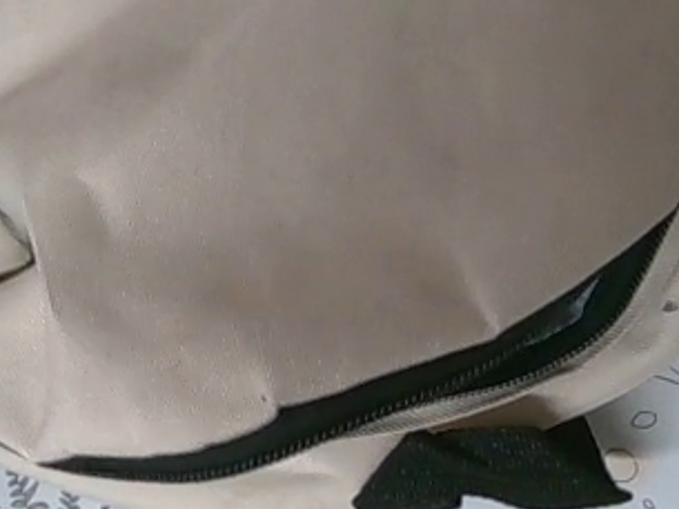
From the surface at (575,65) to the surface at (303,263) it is 7 cm.
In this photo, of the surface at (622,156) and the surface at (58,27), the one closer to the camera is the surface at (622,156).
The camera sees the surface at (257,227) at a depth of 17 cm.
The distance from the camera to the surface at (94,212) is 17 cm.
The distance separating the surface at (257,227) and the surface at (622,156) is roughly 7 cm.
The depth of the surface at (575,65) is 18 cm.
